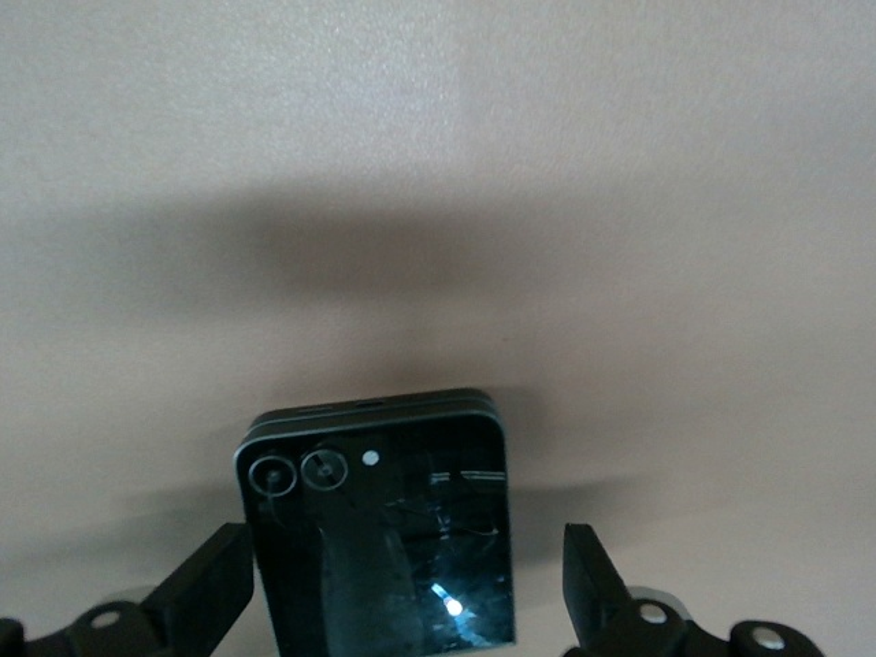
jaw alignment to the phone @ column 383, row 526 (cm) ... left by 1 / up by 1
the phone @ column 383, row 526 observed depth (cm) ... 15
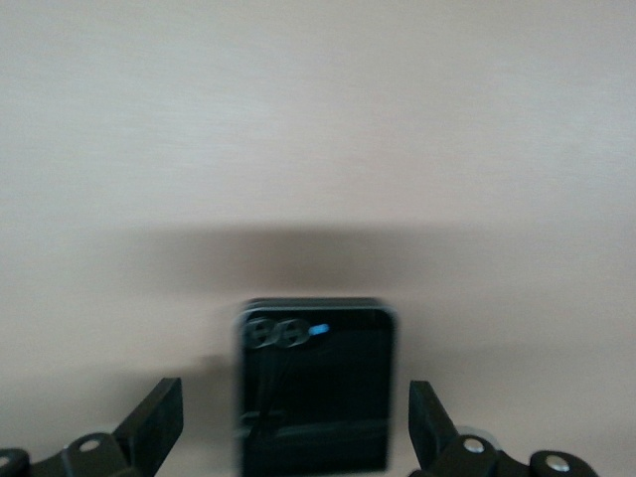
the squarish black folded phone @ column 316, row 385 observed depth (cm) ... 16
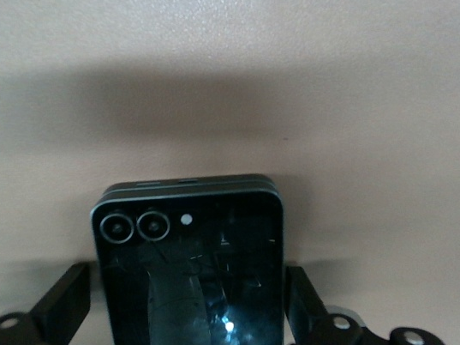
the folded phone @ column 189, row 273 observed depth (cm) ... 13
